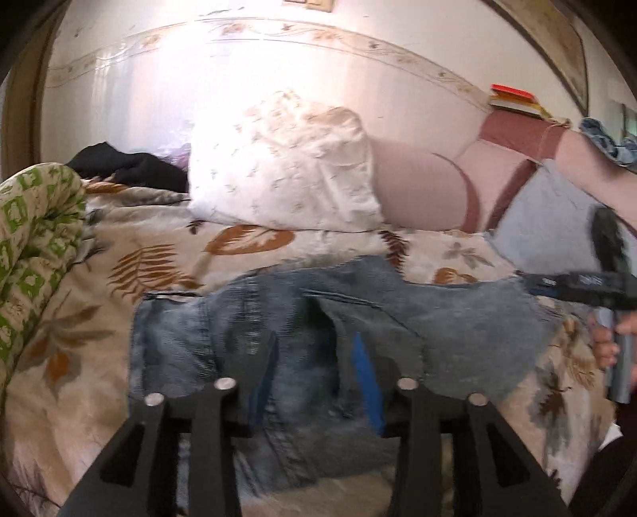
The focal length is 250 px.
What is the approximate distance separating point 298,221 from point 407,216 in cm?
31.2

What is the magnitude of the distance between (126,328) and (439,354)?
0.320m

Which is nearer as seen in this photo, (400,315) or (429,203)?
(400,315)

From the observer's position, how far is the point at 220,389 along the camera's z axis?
0.069m

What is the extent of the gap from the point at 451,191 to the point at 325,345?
0.649 metres

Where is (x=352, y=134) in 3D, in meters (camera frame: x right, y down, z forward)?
(0.088, -0.320, 0.492)

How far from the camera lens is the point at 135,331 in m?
0.148

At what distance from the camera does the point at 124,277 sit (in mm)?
249

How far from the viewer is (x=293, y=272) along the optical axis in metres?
0.219

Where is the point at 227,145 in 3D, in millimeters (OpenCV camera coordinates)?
(-164, -242, 397)

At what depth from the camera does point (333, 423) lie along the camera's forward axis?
0.139m

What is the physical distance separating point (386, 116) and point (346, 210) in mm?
540

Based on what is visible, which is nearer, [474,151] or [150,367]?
[150,367]

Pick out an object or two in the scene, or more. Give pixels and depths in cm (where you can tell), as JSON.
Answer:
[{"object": "leaf-patterned bedspread", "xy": [131, 255], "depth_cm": 29.2}, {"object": "green-patterned blanket roll", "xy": [36, 239]}, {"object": "white floral pillow", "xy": [287, 167], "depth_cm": 40.2}, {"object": "pale blue pillow", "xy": [550, 223]}, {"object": "pink pillow", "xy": [422, 187], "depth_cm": 57.6}]

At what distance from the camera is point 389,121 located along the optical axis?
0.717m

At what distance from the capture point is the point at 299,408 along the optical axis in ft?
0.473

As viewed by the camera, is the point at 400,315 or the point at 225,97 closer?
the point at 400,315

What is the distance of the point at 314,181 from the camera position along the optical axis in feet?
1.374
